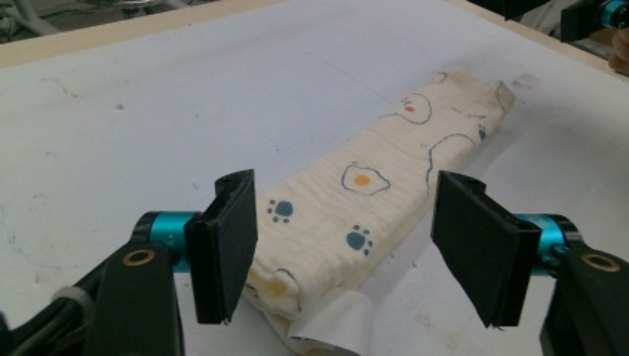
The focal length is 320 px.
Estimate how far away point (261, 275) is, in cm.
14.1
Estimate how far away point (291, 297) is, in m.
0.135
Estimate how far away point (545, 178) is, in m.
0.269
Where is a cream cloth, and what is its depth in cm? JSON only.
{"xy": [338, 214], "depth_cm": 18.1}
